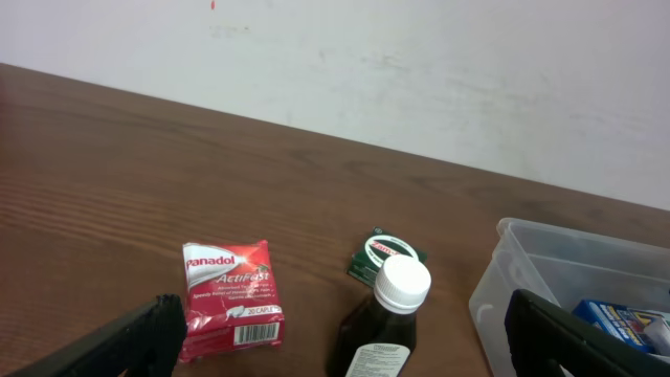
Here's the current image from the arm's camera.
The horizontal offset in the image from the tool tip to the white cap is four centimetres right.
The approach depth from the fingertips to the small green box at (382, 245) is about twenty-two centimetres.
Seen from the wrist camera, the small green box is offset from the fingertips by five centimetres right.
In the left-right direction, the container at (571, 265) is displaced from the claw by twenty-two centimetres right.
